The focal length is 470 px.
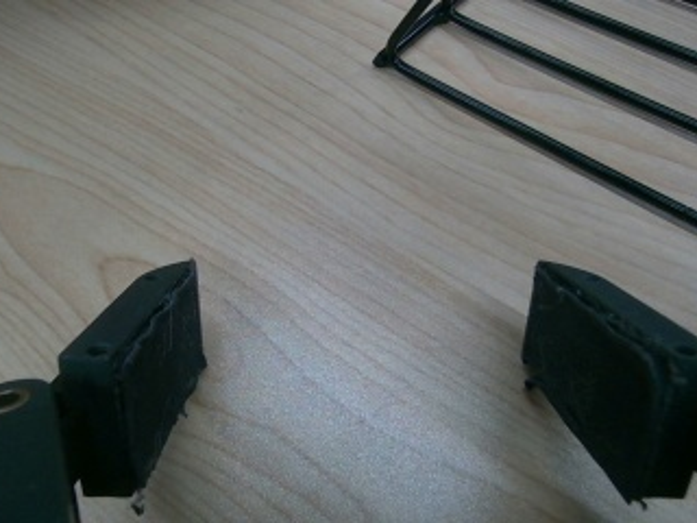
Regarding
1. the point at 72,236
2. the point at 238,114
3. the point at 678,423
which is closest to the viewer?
the point at 678,423

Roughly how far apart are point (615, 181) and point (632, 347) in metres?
0.082

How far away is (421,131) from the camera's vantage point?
140mm

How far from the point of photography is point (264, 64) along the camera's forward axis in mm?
152

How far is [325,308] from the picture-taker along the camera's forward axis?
0.111 metres

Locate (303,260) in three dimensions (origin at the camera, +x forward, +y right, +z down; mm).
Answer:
(117, -11, 0)

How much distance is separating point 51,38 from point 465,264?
0.156 m

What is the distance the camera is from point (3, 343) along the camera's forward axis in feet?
0.338

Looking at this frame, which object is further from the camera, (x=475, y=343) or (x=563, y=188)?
(x=563, y=188)

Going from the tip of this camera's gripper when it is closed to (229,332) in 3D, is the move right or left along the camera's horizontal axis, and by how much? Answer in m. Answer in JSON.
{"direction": "left", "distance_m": 0.030}

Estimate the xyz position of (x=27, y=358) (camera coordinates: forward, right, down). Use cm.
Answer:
(10.1, -7.2, 2.2)

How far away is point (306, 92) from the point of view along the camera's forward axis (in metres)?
0.146

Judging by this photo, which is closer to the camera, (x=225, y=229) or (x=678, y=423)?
(x=678, y=423)

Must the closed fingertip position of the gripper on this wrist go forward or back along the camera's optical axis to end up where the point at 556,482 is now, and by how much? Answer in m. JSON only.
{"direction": "back", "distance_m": 0.018}

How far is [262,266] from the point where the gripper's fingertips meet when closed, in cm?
2.5

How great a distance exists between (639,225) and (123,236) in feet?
0.438

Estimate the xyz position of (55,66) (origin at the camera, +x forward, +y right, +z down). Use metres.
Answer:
(0.148, -0.096, -0.064)

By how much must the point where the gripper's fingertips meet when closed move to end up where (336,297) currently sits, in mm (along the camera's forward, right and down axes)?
(0, -6, 0)

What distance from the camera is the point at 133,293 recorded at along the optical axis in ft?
0.251

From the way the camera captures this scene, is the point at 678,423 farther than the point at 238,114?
No

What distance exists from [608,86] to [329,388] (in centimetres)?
12.6

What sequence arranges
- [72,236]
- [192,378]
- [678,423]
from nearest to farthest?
[678,423], [192,378], [72,236]

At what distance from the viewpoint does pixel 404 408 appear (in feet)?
0.331

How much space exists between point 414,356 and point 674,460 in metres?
0.051

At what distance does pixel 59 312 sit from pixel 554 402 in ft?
0.353

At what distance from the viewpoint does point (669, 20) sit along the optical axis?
0.554ft

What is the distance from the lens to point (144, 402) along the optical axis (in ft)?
0.217
